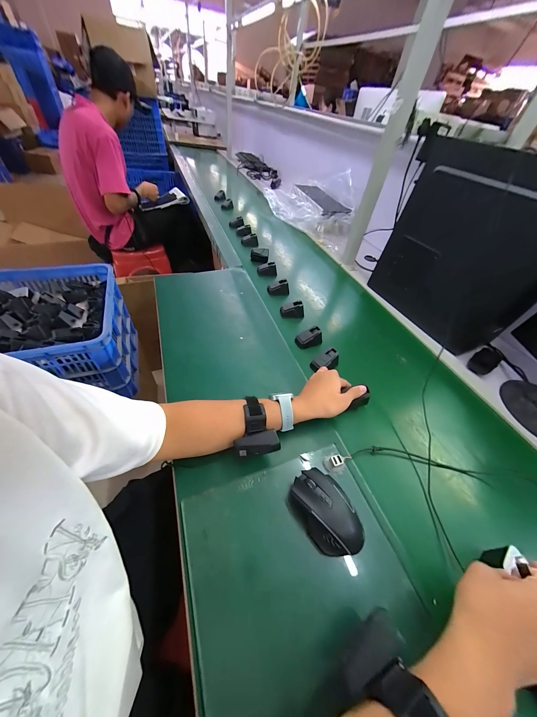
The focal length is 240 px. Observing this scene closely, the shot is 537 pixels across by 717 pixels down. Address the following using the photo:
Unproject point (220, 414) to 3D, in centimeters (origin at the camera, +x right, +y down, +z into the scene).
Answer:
(-8.1, 9.4, 39.6)

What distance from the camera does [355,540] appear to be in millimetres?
319

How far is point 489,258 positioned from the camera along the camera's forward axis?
1.825 feet

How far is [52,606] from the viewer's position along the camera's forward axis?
0.237 m

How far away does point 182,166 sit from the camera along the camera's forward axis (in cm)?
180.8

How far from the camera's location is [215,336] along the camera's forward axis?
1.997 feet

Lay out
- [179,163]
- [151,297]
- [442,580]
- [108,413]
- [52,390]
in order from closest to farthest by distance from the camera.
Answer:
[52,390], [108,413], [442,580], [151,297], [179,163]

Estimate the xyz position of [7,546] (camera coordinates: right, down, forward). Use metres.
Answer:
(-0.211, 0.151, 0.190)

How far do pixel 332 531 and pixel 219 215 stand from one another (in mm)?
1366

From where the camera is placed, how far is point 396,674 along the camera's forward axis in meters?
0.218

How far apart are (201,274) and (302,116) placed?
50.71 inches

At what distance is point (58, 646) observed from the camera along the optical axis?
9.39 inches

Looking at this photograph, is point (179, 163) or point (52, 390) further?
point (179, 163)

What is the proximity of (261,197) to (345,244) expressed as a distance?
75.4 centimetres

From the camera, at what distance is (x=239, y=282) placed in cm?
76.7

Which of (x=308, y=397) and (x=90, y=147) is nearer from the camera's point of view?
(x=308, y=397)

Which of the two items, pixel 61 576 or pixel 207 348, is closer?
pixel 61 576

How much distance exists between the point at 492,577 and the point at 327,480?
0.649 feet

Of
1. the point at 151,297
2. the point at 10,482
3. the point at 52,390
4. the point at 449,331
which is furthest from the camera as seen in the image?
the point at 151,297

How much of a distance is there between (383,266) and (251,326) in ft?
1.712

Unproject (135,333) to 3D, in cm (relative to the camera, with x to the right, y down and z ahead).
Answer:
(-56.3, -10.6, 99.7)

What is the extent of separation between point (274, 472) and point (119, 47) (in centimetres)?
272.8

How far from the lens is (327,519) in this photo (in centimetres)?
32.0
